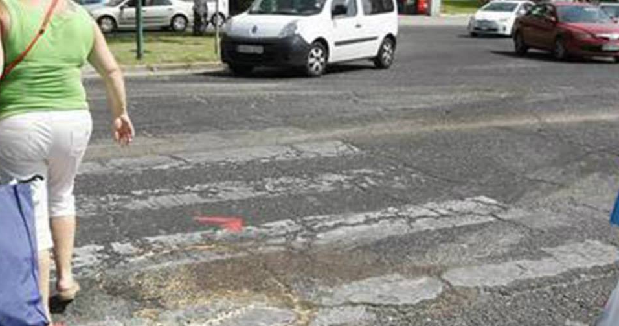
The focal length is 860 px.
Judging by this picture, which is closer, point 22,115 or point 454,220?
point 22,115

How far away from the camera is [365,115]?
10.7 metres

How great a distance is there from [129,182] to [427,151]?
3.01 meters

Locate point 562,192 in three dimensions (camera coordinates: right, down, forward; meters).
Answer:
(2.04, 0.24, 6.87)

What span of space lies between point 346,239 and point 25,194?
8.01ft

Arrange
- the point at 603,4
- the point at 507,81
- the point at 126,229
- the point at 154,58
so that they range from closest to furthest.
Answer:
the point at 126,229
the point at 507,81
the point at 154,58
the point at 603,4

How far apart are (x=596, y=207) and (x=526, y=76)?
983cm

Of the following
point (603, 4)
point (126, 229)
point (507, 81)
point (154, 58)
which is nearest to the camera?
point (126, 229)

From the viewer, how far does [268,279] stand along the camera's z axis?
4699 millimetres

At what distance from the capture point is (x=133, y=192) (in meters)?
6.55

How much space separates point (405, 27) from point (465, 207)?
31.8 metres

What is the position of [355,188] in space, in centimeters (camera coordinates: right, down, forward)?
(36, 21, 682)

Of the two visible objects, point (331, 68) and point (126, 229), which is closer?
point (126, 229)

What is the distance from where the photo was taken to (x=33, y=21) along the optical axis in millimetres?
3640

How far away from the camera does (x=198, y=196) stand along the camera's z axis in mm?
6485

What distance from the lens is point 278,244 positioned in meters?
5.33

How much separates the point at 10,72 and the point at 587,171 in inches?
219

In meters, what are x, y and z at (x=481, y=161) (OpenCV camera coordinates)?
(1.61, -0.02, 7.99)

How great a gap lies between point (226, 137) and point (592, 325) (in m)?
5.39

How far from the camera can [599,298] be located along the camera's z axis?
451cm

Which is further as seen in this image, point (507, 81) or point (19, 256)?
point (507, 81)

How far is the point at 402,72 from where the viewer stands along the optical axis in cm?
1657

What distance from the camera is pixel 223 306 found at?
168 inches
